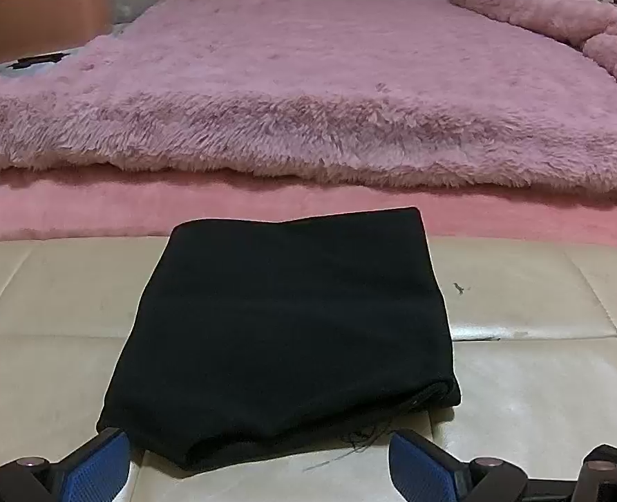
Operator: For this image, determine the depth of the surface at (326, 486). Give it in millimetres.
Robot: 314 mm
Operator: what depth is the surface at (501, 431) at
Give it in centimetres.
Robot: 34.8 cm
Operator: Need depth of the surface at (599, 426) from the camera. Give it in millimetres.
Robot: 347 mm
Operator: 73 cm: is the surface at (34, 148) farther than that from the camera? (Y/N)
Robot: N
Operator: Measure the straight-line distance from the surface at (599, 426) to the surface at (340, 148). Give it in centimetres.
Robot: 40.4 cm
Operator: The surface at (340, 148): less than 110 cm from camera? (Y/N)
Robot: Y
